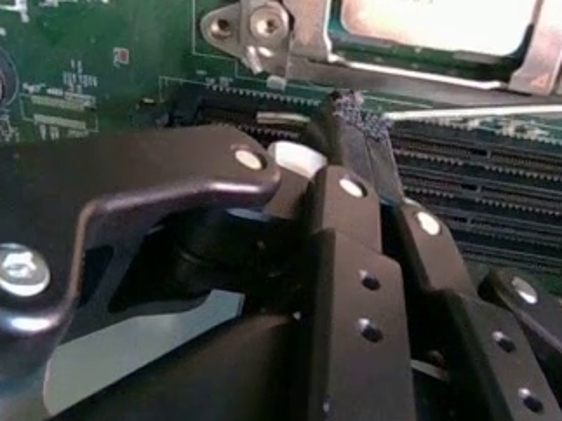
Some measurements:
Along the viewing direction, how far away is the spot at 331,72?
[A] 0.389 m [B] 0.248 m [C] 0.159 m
C
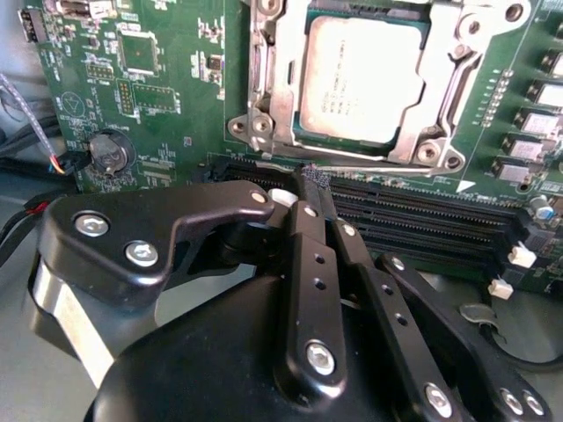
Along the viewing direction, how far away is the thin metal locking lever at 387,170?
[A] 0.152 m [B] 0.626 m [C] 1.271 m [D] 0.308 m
A
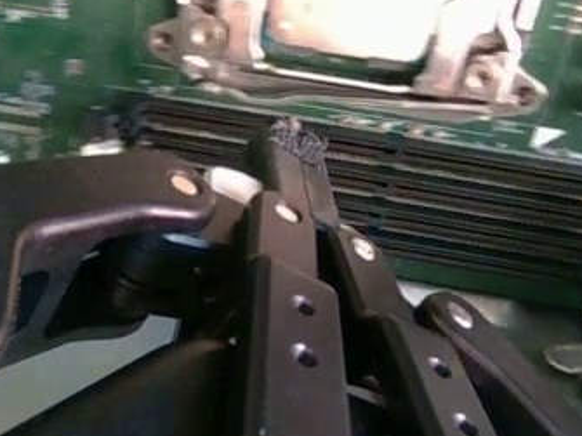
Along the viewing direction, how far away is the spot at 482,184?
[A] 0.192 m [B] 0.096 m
A
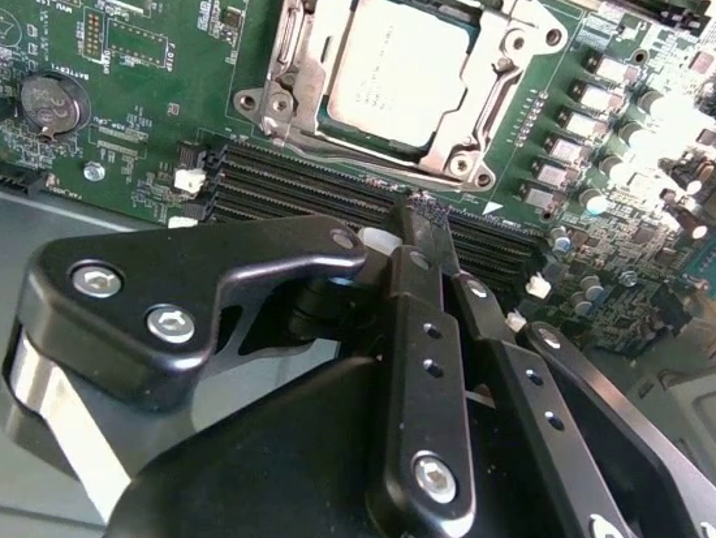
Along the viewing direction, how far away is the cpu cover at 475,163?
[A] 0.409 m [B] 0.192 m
B
